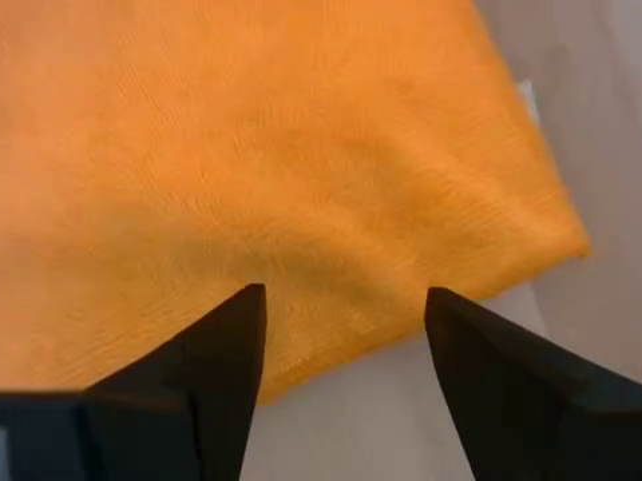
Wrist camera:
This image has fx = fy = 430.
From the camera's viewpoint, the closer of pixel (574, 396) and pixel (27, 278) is pixel (574, 396).
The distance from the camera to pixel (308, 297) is 12.4cm.
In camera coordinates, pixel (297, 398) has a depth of 12.9cm.
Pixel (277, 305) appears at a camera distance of 12.4cm.
